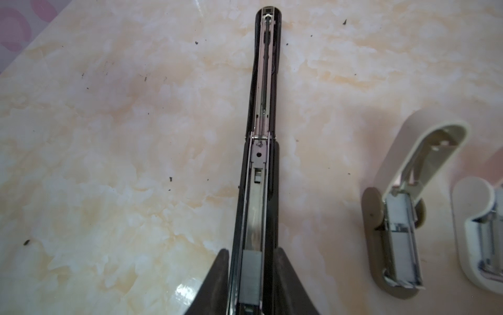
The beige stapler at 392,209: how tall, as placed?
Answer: 7.1 centimeters
